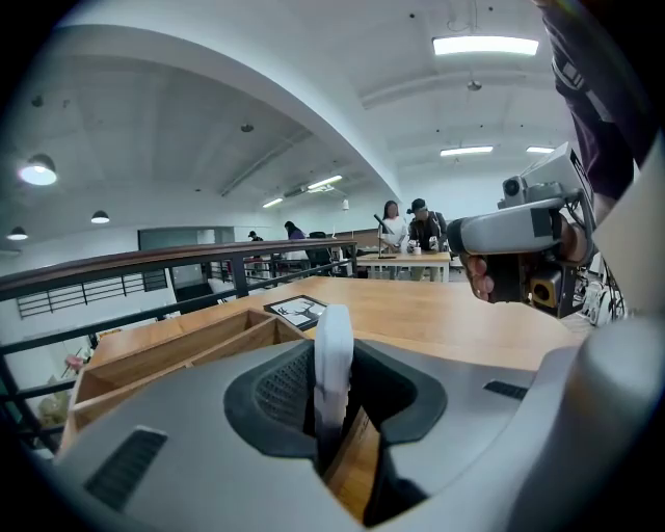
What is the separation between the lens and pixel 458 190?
444.4cm

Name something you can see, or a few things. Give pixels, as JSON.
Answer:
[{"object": "remote", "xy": [333, 358]}, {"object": "container", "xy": [171, 354]}]

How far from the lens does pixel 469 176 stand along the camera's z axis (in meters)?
4.136

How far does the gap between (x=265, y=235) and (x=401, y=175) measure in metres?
6.422

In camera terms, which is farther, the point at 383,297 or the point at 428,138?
the point at 428,138

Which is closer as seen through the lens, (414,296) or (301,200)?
(414,296)

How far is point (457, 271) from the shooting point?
4.228 meters

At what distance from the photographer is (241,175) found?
4608 mm

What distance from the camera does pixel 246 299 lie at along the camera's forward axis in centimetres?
65.1

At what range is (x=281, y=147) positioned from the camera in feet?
12.111

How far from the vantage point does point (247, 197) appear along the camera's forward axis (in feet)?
21.699

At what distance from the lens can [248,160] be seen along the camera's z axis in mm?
4103

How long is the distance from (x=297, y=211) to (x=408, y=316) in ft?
24.833

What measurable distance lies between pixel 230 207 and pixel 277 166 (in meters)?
3.142

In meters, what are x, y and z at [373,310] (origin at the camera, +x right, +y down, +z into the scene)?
(0.132, 0.145, 0.487)

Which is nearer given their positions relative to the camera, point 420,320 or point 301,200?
point 420,320

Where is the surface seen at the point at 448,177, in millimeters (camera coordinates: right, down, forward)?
(4223, -3223, 4523)

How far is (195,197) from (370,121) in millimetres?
6785
